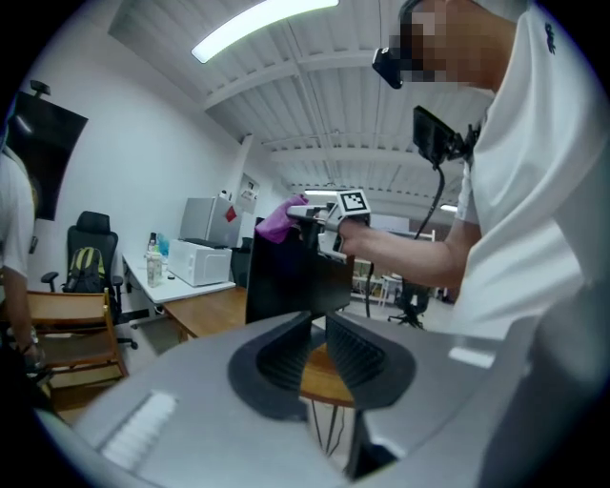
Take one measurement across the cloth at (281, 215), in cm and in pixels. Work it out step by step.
True span ≈ 5.9 cm
Opposite edges: (275, 209), (292, 226)
Span in pixels = √((292 − 275)² + (226 − 209)²) = 24 px
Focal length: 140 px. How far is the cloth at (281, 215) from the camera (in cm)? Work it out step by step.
Depth = focal length × true span / span in pixels = 140 × 5.9 / 24 = 34.4 cm
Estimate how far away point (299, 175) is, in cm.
322.5
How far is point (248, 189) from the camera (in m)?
2.110
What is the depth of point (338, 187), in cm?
348.9
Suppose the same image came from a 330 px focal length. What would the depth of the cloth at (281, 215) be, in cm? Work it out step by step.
Depth = focal length × true span / span in pixels = 330 × 5.9 / 24 = 81.1 cm
